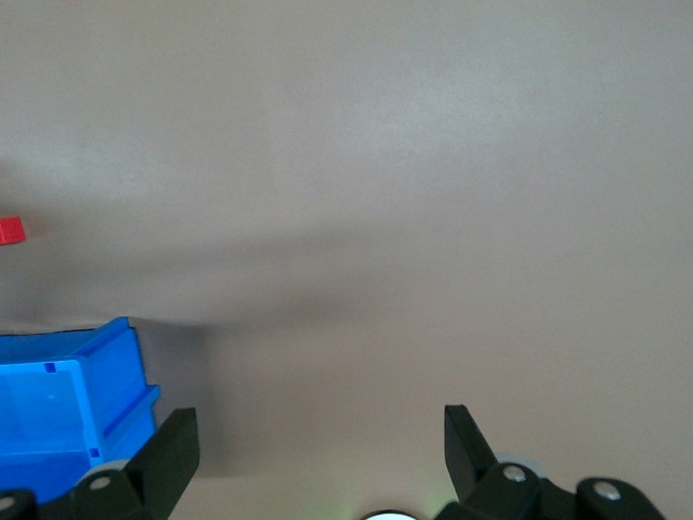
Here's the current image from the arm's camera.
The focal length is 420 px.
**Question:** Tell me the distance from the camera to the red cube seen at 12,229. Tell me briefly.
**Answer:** Looks like 59.5 cm.

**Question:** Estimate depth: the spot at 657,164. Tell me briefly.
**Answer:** About 54.0 cm.

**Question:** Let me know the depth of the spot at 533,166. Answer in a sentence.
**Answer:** It's 55.0 cm away.

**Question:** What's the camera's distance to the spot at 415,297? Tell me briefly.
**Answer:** Maybe 60.0 cm.

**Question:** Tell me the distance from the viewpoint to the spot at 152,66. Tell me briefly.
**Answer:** Maybe 54.9 cm.

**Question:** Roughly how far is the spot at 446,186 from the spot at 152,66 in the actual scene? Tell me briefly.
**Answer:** Looks like 42.2 cm.

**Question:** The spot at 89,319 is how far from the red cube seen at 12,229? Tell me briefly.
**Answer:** Around 16.5 cm.

